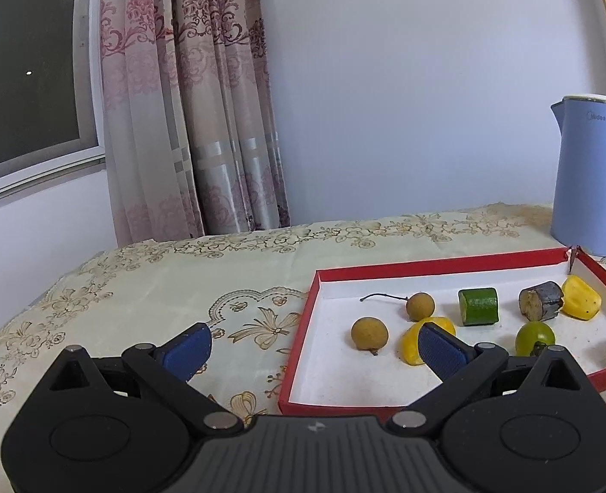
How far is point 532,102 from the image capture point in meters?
0.79

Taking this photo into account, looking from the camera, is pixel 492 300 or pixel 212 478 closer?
pixel 212 478

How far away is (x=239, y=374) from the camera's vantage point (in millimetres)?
257

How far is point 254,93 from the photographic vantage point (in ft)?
3.35

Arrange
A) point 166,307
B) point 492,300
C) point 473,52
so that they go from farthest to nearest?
point 473,52
point 166,307
point 492,300

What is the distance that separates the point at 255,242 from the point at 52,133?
2.428 feet

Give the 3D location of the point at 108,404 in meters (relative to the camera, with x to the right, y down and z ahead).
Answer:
(-0.046, 0.037, 0.059)

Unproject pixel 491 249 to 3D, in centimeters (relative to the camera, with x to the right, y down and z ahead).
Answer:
(26.8, 0.3, 40.4)

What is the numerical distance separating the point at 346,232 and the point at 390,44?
2.728ft

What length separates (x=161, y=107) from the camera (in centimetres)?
75.6

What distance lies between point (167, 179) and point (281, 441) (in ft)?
2.83

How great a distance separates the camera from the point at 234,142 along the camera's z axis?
98.1 cm

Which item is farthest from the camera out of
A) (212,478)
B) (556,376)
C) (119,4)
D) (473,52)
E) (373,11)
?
(373,11)

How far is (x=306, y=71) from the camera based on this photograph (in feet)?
3.68

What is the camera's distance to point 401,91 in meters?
0.99

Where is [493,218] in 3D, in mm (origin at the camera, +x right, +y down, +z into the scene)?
(344, -51, 508)

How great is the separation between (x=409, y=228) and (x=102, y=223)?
33.80 inches

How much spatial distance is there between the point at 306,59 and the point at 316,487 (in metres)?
1.30

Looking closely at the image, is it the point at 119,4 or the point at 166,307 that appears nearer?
the point at 166,307

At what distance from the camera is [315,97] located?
114.6 cm

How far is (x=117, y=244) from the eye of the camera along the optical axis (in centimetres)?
88.7

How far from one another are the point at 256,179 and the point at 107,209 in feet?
1.68

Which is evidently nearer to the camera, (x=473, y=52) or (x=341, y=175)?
(x=473, y=52)
